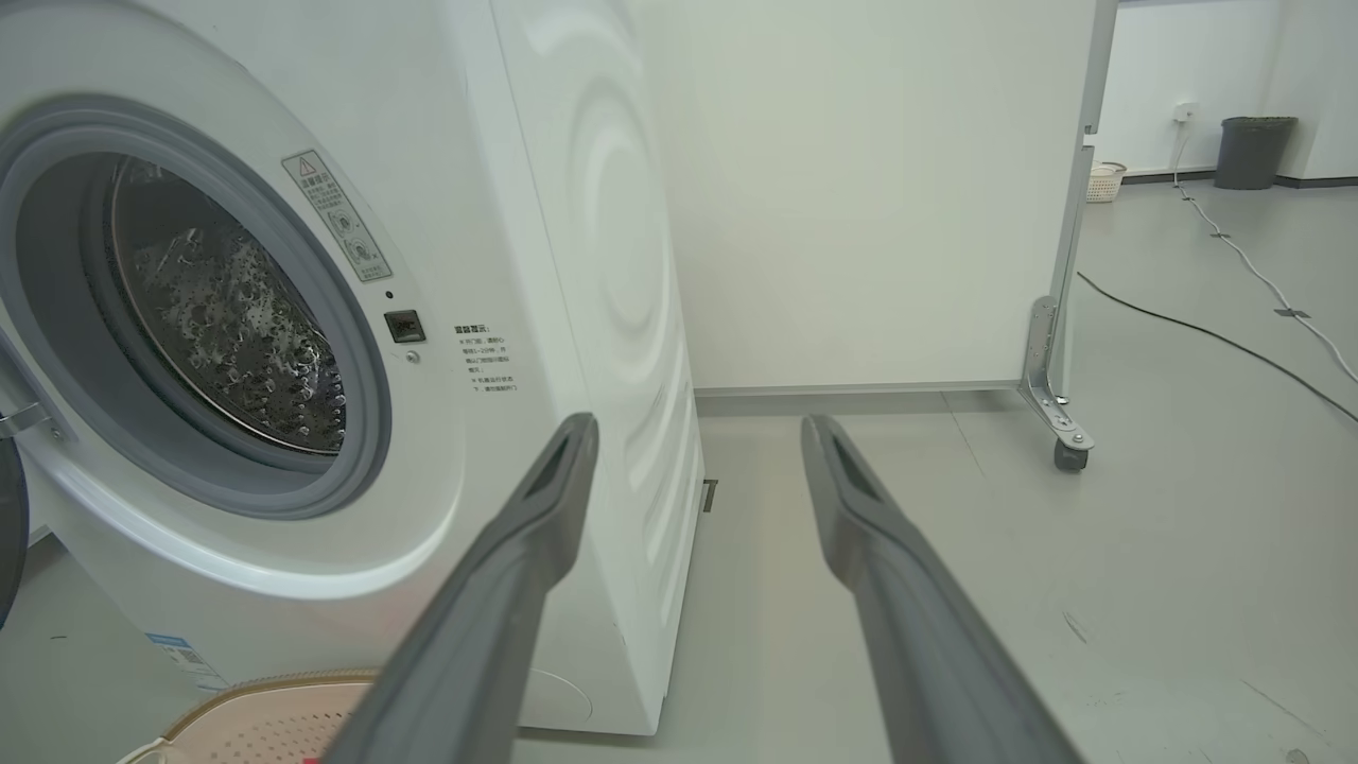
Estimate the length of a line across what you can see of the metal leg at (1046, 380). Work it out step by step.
Physical size: about 25.4 cm
Edge pixels: (1031, 320), (1070, 470)
Size in pixels = sqrt((1070 - 1031)^2 + (470 - 320)^2) = 155 px
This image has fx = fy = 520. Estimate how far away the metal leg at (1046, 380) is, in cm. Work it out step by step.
Depth = focal length * physical size / size in pixels = 520 * 25.4 / 155 = 85.2 cm
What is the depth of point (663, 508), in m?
0.590
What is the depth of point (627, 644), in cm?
44.2
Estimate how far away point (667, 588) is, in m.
0.592
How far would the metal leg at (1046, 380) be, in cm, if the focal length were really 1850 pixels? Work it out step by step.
Depth = focal length * physical size / size in pixels = 1850 * 25.4 / 155 = 303.2 cm
